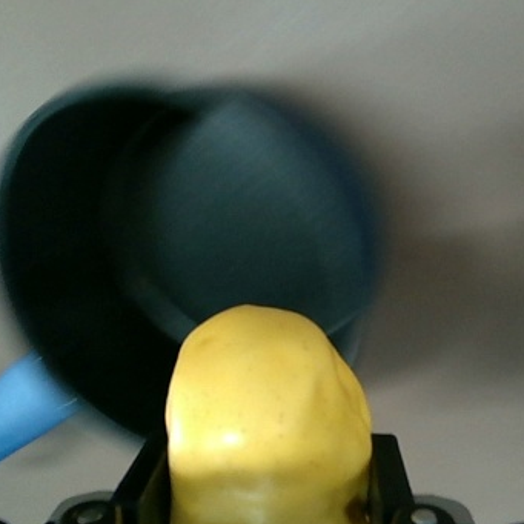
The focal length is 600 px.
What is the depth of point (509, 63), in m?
0.25
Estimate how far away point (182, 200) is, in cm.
30.4
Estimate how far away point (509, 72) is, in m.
0.25
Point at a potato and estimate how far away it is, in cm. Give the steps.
Position in the image: (266, 454)
Edges: (168, 460), (371, 460)
Apparent span = 371 - 168 = 203 px
Actual span ≈ 4.5 cm
Depth = focal length * actual span / apparent span = 600 * 4.5 / 203 = 13.3 cm
